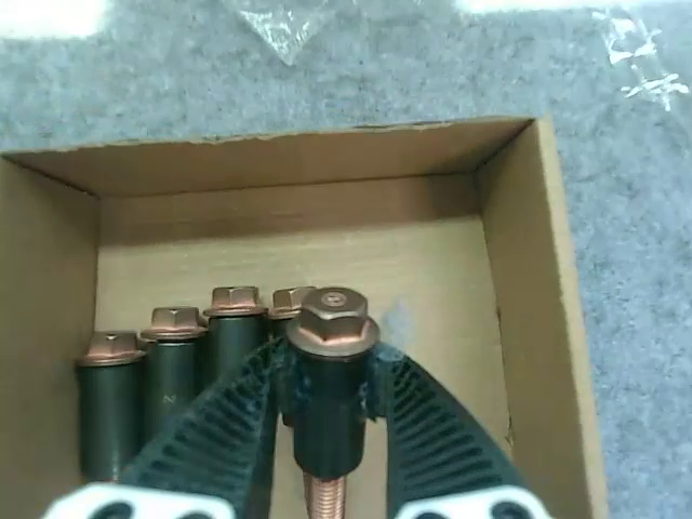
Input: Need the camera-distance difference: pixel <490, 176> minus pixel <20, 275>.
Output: 1.6 inches
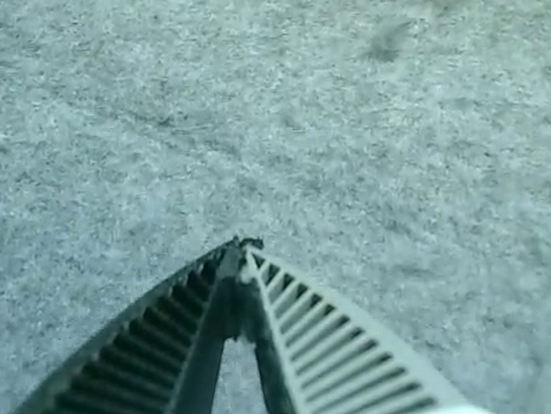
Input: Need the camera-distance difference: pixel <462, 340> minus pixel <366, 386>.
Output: 4.2 inches
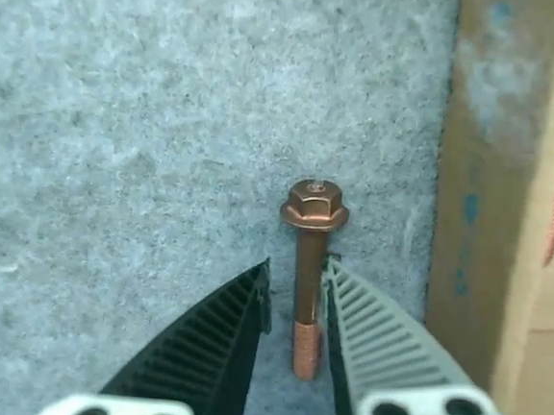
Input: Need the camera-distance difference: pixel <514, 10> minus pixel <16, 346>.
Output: -2.9 inches
